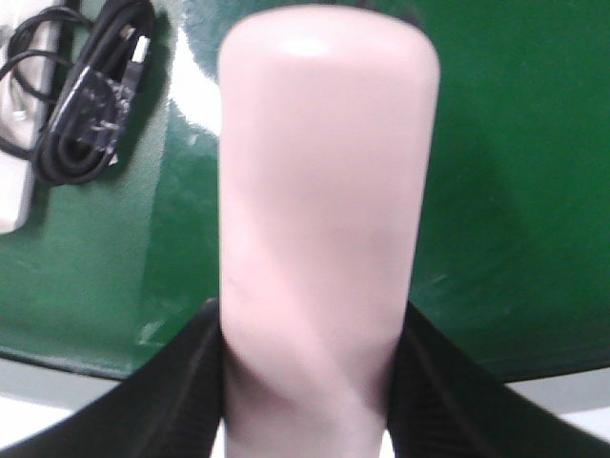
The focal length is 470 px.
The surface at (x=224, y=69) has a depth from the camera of 8.6 cm.
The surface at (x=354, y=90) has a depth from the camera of 7.9 cm.
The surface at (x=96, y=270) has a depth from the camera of 27.7 cm.
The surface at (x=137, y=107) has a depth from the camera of 26.1 cm.
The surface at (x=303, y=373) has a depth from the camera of 9.7 cm.
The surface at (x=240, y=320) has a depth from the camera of 9.8 cm.
